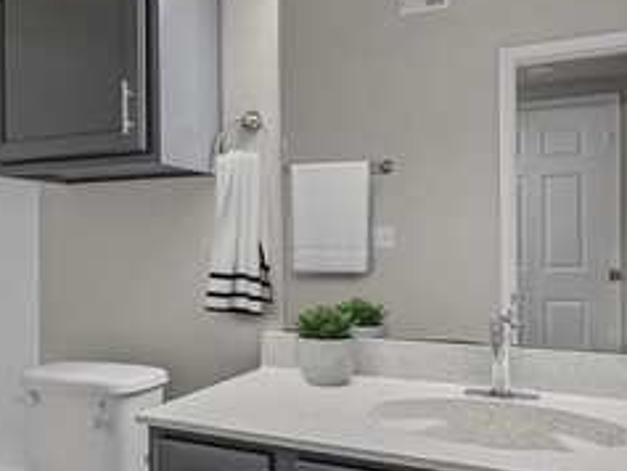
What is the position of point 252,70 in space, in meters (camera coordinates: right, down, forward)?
(-0.18, -0.46, 1.86)

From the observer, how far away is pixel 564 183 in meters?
1.52

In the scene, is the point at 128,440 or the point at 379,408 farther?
the point at 128,440

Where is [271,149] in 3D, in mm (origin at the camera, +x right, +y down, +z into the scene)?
(-129, -235, 1827)

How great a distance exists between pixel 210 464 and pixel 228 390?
1.02 ft

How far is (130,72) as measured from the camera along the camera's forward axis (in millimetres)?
1657

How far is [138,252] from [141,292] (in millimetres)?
126

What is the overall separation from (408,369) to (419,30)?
852mm

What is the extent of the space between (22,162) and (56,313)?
0.59 m

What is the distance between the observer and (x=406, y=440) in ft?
3.72

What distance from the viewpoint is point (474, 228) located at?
1.61 metres

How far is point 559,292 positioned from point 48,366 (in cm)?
149

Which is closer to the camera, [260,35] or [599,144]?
[599,144]

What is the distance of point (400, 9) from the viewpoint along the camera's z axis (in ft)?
5.57

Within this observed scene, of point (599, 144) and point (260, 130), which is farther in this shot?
point (260, 130)

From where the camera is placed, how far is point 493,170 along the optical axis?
159cm

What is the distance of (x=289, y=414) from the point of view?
51.5 inches

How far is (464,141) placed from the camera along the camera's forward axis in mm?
1620

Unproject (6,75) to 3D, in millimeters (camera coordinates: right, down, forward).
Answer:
(-900, -460, 1851)

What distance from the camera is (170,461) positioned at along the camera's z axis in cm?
126

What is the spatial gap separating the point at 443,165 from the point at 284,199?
438mm
